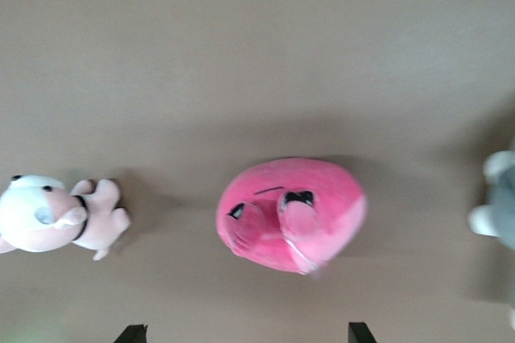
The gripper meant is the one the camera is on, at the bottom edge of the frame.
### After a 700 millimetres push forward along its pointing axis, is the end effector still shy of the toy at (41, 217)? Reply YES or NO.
NO.

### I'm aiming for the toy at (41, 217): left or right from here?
left

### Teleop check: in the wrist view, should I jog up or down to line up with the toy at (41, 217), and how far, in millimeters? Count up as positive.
+8

